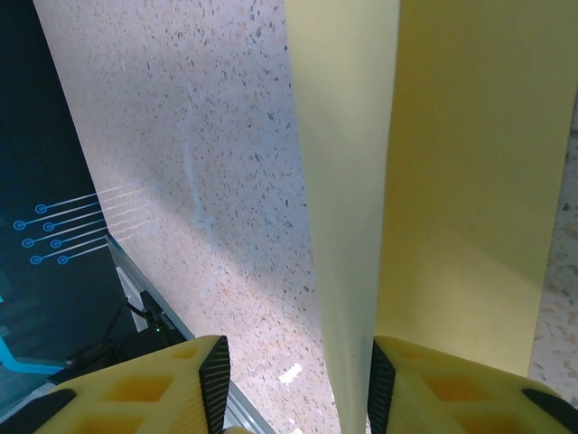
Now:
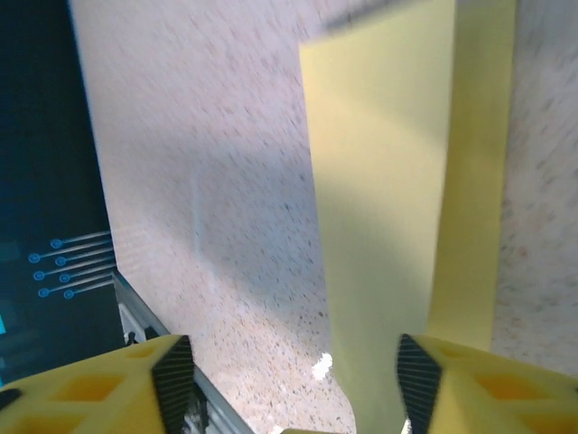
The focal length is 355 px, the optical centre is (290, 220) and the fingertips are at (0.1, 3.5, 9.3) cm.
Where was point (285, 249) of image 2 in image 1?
[260, 209]
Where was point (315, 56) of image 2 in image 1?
out of view
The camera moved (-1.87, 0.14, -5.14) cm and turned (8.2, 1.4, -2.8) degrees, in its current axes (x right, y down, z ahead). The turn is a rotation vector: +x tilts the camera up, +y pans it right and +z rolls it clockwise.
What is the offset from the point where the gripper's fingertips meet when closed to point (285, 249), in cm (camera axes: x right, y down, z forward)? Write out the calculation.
Match in image 1: (260, 209)
Lens distortion: small
Without the rotation = (260, 209) rotated by (-8.2, -1.4, 2.8) degrees = (250, 258)
Shift in x = 250 - 285 = -35 px
Pixels from centre = 250 - 290 = -40 px
Depth = (focal length * move right - pixels from centre * move ahead) / shift = (355 * (-1.87) - (-40) * (-5.14)) / (-35) = (-663.85 - 205.6) / (-35) = -869.45 / (-35) = 24.8 cm
Right of the camera = (x - centre x) * depth / focal length = (285 - 290) * 24.8 / 355 = -0.3 cm
Down from the camera = (y - centre y) * depth / focal length = (249 - 220) * 24.8 / 355 = 2.0 cm
Offset = (right, down, depth) - fingertips = (-0.3, 2.0, 24.8) - (0.1, 3.5, 9.3) = (-0.4, -1.5, 15.5) cm
Would closing now pinch that exact spot? no
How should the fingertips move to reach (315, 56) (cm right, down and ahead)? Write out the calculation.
Match in image 1: out of view, so can't triangulate
Estimated depth ~ 19.0 cm
Right of the camera = (x - centre x) * depth / focal length = (315 - 290) * 19.0 / 355 = 1.3 cm
Down from the camera = (y - centre y) * depth / focal length = (56 - 220) * 19.0 / 355 = -8.8 cm
Offset = (right, down, depth) - fingertips = (1.3, -8.8, 19.0) - (0.1, 3.5, 9.3) = (1.2, -12.3, 9.7) cm
Would closing now pinch that exact spot? no
